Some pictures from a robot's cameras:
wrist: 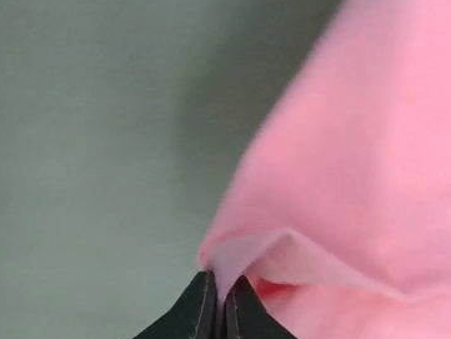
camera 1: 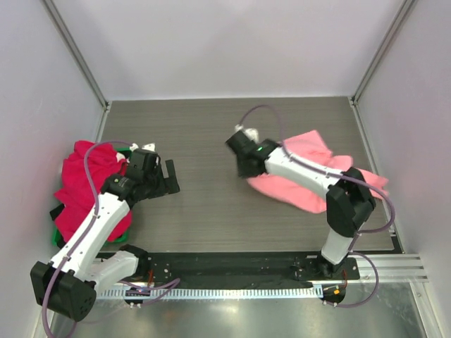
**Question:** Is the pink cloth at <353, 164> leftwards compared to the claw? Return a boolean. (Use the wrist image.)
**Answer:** False

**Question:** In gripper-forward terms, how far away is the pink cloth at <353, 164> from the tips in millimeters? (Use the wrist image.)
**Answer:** 61 millimetres.

